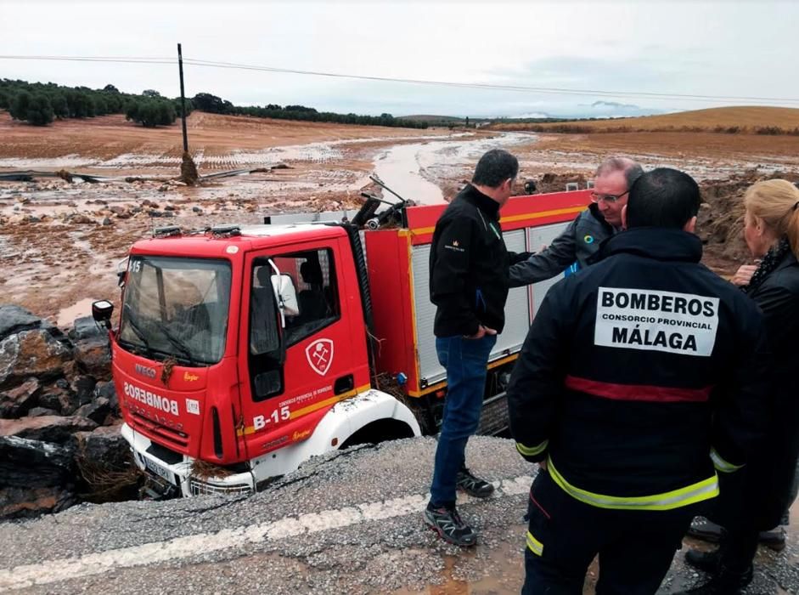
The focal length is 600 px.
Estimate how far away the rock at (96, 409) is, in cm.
593.0
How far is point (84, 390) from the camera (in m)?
6.465
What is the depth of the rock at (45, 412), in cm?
597.3
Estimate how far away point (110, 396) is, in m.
6.297
